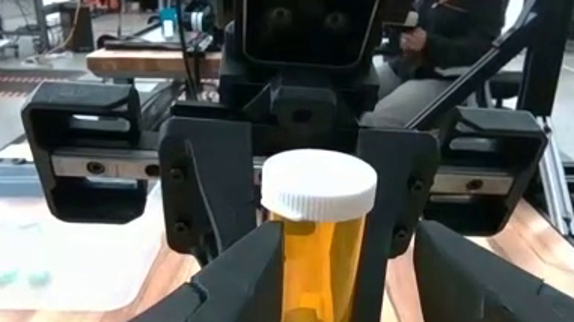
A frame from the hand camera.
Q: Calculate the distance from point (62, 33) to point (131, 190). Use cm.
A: 552.6
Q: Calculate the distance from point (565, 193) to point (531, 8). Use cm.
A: 23.5
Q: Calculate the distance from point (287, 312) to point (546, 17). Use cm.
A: 59.8
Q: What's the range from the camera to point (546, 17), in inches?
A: 22.8
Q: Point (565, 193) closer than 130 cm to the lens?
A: Yes.
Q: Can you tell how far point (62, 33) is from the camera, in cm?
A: 508.1
